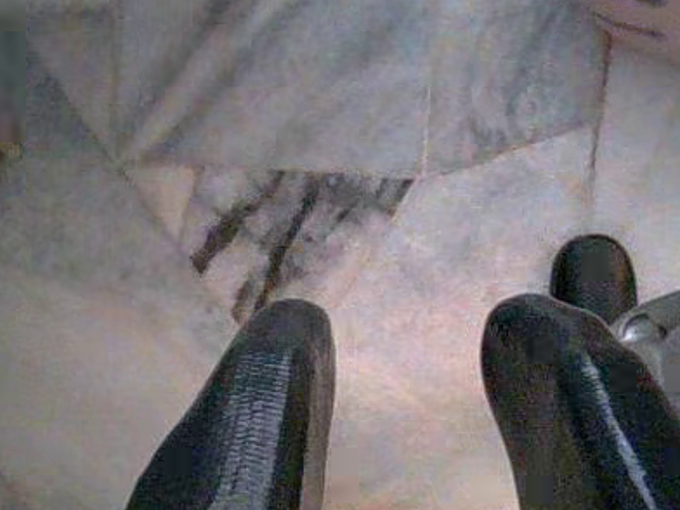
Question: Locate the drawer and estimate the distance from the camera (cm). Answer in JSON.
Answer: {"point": null, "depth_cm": null}

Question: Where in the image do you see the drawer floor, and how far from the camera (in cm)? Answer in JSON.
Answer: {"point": null, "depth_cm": null}

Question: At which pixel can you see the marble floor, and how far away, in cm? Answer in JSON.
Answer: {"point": [326, 58], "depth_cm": 65.7}

